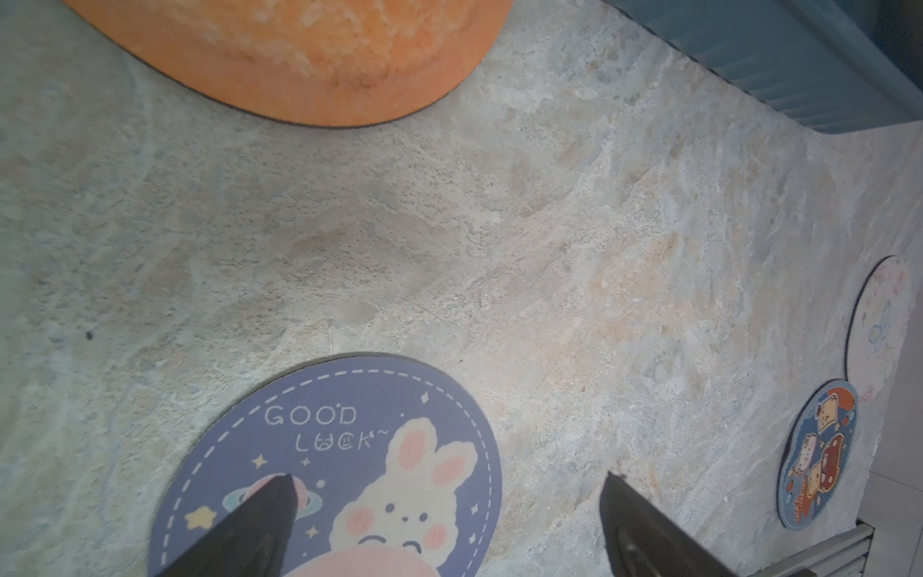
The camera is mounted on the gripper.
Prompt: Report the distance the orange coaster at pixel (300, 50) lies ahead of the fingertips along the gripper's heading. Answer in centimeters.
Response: About 9.5cm.

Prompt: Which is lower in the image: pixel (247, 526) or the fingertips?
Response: Pixel (247, 526).

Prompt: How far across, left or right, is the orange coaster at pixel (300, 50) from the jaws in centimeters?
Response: Left by 6.1cm.

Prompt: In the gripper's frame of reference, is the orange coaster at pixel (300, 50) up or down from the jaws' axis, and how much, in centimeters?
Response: Up by 11.2cm.

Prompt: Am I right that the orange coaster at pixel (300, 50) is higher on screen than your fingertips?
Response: Yes.

